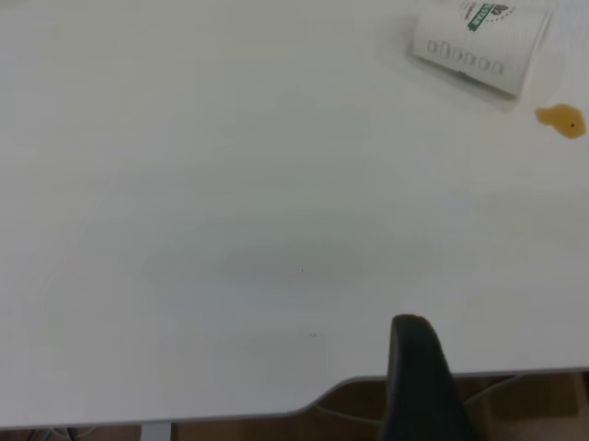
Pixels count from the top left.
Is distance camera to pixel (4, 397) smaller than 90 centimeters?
yes
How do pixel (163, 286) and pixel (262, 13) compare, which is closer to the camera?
pixel (163, 286)
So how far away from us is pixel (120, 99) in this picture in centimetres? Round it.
59 centimeters
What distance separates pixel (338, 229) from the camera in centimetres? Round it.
53 centimeters
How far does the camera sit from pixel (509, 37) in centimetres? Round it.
54 centimeters
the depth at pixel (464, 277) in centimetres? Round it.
51 centimeters
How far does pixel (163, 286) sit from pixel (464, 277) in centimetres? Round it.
27 centimeters
